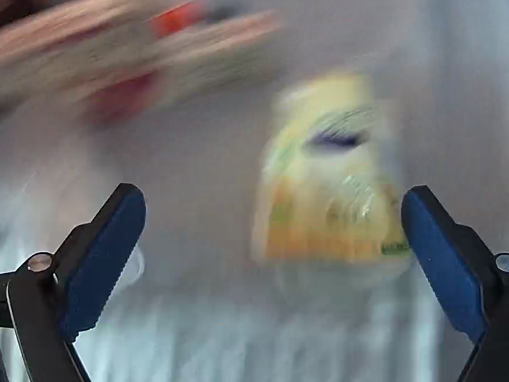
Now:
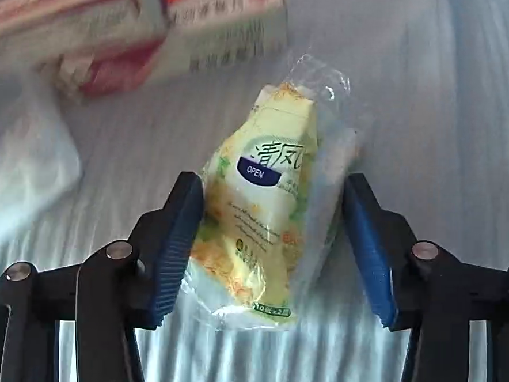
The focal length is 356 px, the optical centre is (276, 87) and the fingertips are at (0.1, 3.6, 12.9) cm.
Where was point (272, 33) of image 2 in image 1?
[263, 61]
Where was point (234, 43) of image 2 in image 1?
[228, 70]
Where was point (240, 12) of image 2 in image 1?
[231, 42]
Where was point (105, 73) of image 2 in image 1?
[109, 99]
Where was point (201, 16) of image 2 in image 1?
[194, 46]
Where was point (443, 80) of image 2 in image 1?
[431, 97]
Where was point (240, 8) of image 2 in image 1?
[231, 39]
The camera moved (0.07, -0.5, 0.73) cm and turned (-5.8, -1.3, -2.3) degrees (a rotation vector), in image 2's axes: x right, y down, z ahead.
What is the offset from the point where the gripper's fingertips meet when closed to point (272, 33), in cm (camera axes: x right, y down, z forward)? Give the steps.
In image 1: (263, 61)
Lens distortion: small
With the camera's turn undone = (263, 61) rotated by (5.8, 1.3, 2.3) degrees = (273, 24)
Shift in y = 24 − 33 = -9 px, too small to triangulate
Estimated depth ≈ 16.3 cm
Right of the camera = (x − centre x) × depth / focal length = (272 − 276) × 16.3 / 356 = -0.2 cm
Down from the camera = (y − centre y) × depth / focal length = (33 − 87) × 16.3 / 356 = -2.5 cm
Offset = (right, down, depth) − fingertips = (-0.2, -2.5, 16.3) − (0.1, 3.6, 12.9) = (-0.3, -6.1, 3.4) cm
Would closing now pinch that exact spot? no
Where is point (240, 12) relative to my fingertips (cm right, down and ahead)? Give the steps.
In image 1: (231, 42)
Lens distortion: small
With the camera's turn undone = (231, 42) rotated by (5.8, 1.3, 2.3) degrees = (241, 3)
Shift in y = 3 − 12 = -9 px, too small to triangulate
Estimated depth ≈ 15.0 cm
Right of the camera = (x − centre x) × depth / focal length = (240 − 276) × 15.0 / 356 = -1.5 cm
Down from the camera = (y − centre y) × depth / focal length = (12 − 87) × 15.0 / 356 = -3.2 cm
Offset = (right, down, depth) − fingertips = (-1.5, -3.2, 15.0) − (0.1, 3.6, 12.9) = (-1.6, -6.8, 2.1) cm
Would closing now pinch that exact spot? no
